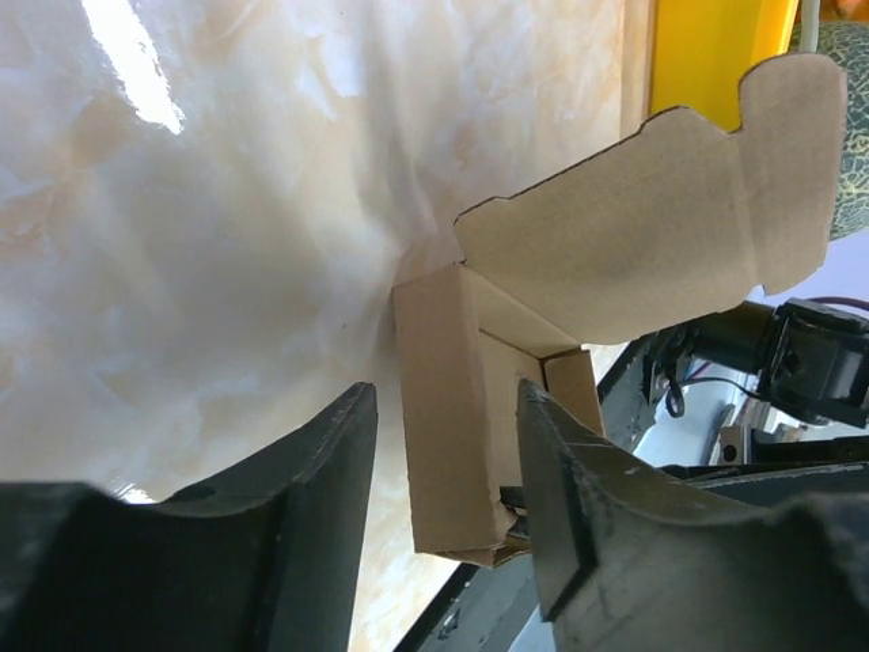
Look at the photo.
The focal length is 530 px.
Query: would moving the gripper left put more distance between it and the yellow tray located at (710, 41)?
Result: yes
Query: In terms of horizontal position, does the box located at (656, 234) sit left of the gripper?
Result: no
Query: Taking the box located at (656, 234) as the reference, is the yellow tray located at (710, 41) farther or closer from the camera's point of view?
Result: farther
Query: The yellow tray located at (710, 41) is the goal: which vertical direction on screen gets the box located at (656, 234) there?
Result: up
